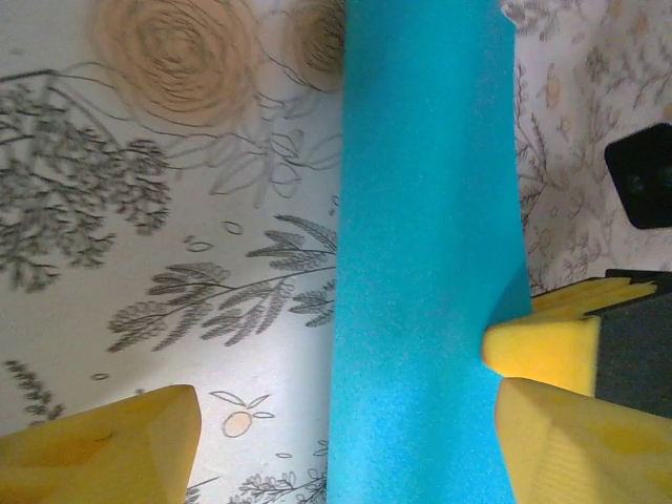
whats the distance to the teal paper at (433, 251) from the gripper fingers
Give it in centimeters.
6 centimeters.

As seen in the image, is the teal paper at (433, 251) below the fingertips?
No.

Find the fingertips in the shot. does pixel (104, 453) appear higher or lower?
Lower.

